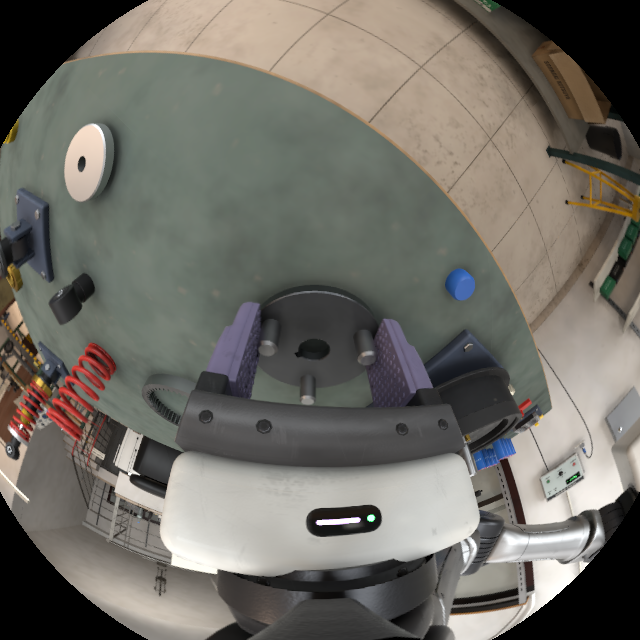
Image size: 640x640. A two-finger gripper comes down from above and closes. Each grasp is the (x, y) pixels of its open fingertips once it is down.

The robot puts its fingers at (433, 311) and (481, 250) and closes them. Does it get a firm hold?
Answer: No

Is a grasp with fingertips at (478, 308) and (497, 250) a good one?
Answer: No

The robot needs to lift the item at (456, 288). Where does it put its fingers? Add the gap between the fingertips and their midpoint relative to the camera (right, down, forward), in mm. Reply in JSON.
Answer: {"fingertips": [[450, 314], [464, 242]], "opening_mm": 54, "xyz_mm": [90, -25, 122]}

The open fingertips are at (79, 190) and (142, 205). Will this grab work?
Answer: No

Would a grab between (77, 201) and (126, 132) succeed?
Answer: Yes

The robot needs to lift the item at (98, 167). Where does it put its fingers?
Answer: [[92, 214], [101, 108]]

